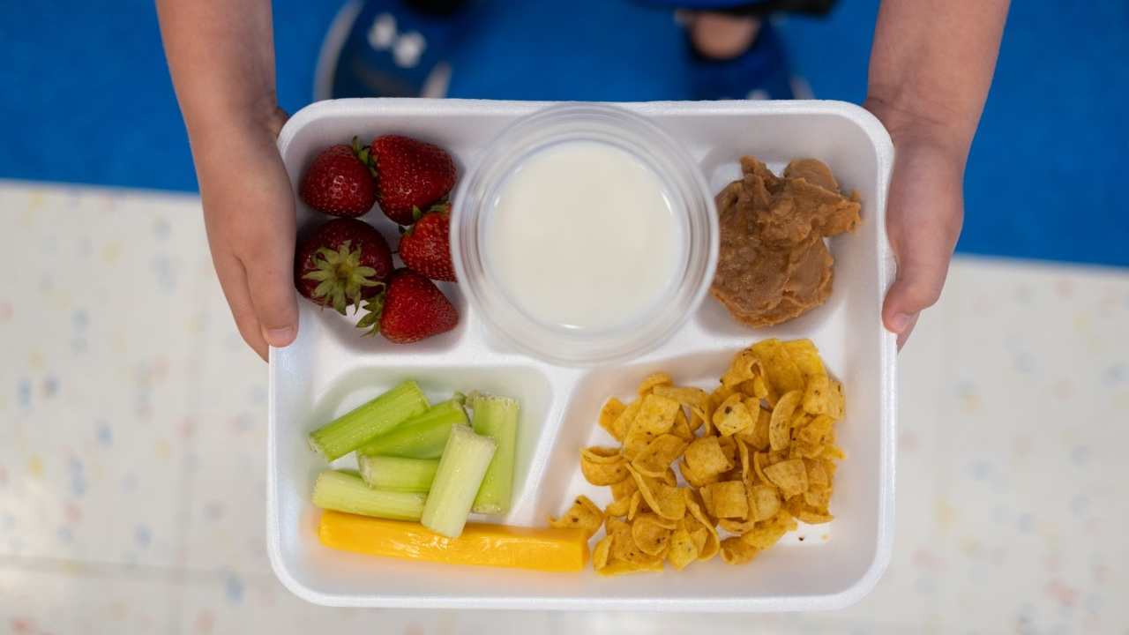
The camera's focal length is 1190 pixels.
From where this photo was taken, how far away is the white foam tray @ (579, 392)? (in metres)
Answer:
Roughly 0.514 m
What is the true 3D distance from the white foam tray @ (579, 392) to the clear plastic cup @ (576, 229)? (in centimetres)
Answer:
Roughly 8.8 cm
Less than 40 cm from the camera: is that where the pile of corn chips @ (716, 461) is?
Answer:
No
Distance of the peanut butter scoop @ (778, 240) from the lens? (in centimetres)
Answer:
Roughly 48.4 cm
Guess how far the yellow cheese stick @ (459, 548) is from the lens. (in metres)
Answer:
Roughly 0.505 m
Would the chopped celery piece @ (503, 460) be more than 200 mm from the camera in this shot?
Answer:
Yes
